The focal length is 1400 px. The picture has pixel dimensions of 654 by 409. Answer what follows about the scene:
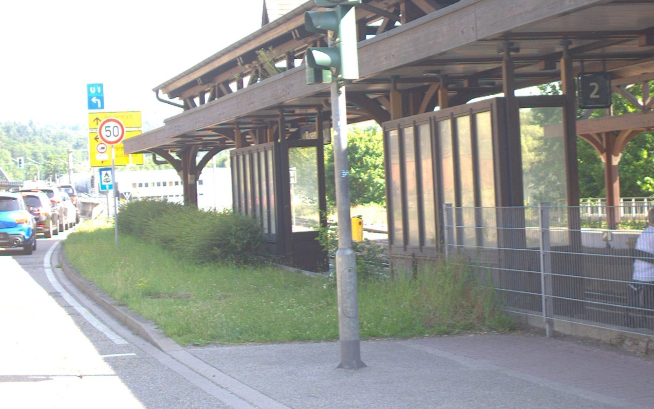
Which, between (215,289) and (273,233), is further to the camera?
(273,233)

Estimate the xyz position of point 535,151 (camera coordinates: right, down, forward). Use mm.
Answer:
(2191, -550, 14750)

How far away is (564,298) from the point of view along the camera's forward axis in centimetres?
1481

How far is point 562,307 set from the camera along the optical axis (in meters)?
12.6

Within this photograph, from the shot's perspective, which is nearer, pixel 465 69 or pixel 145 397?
pixel 145 397

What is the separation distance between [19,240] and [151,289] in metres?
15.9

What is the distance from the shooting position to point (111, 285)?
19210 mm

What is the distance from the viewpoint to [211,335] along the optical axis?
13.3 meters

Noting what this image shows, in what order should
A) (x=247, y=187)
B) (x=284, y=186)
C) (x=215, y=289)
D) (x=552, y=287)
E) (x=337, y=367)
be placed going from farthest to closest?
(x=247, y=187), (x=284, y=186), (x=215, y=289), (x=552, y=287), (x=337, y=367)

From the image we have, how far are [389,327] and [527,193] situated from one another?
89.5 inches

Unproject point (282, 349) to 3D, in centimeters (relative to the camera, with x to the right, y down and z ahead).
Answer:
(-40, 131, 1271)

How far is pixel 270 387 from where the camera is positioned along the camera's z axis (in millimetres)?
10456

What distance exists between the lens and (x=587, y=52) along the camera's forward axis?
16.4m

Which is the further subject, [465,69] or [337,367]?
[465,69]

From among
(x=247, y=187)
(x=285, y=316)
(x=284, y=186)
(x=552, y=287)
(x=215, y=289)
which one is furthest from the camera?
(x=247, y=187)

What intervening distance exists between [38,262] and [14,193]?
4.38m

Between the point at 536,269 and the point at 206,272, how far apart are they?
7771 mm

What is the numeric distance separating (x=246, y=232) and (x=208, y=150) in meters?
17.0

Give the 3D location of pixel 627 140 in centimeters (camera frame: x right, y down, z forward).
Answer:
(948, -202, 4429)

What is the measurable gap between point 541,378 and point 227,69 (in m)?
25.9

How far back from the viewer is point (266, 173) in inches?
1028

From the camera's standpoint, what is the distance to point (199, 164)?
4091 cm

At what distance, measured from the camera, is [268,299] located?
1650cm
